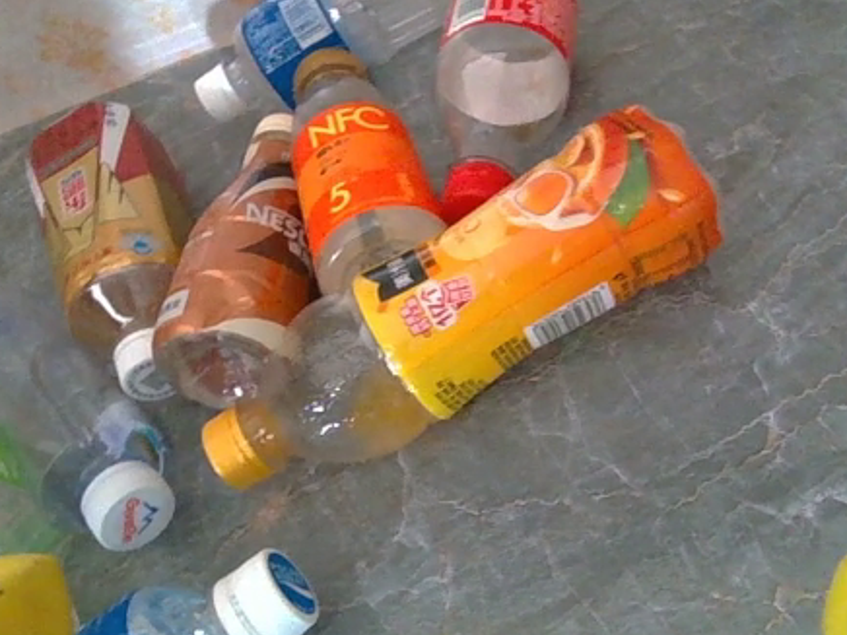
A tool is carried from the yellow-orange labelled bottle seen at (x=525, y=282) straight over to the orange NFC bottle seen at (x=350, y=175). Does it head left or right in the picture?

Left

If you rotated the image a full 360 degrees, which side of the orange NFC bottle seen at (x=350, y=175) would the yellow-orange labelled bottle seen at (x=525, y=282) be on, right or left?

Right

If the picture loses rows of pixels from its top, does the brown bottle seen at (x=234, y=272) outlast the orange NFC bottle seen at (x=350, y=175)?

Yes

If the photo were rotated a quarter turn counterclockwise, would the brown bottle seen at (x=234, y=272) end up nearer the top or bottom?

Bottom

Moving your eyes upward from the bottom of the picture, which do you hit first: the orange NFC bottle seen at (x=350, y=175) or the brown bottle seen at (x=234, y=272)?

The brown bottle

